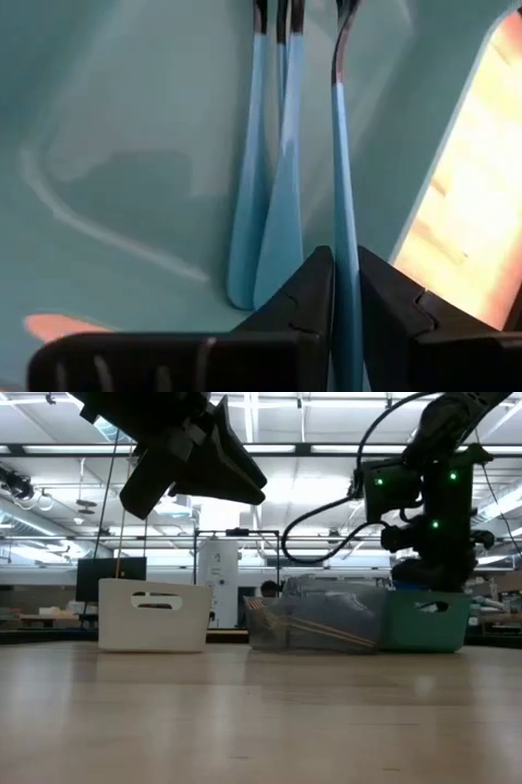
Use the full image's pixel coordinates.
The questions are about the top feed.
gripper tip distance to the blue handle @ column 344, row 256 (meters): 0.019
